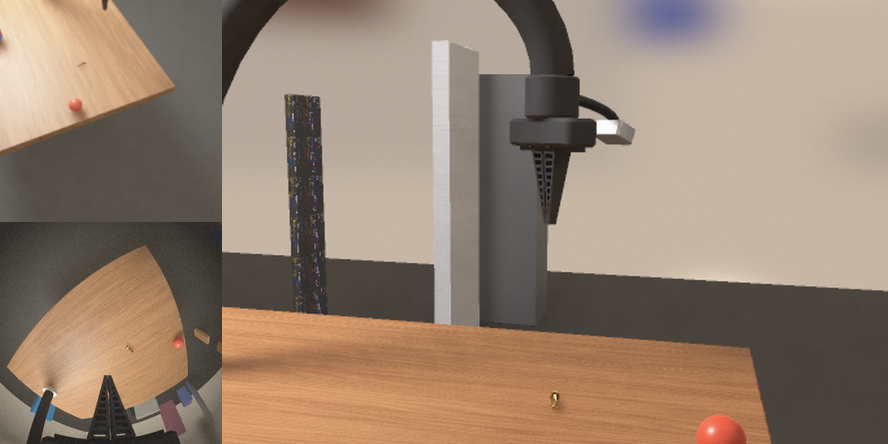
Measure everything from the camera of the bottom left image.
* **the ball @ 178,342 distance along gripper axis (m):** 0.158
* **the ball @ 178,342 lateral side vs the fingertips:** right
